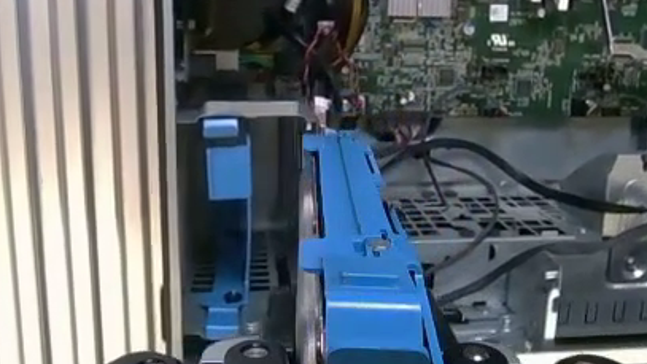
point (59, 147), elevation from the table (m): 0.000
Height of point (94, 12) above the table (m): 0.000
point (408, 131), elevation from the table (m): 0.030
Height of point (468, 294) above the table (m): 0.108
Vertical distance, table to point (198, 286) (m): 0.118
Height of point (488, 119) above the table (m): 0.020
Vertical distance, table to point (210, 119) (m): 0.158
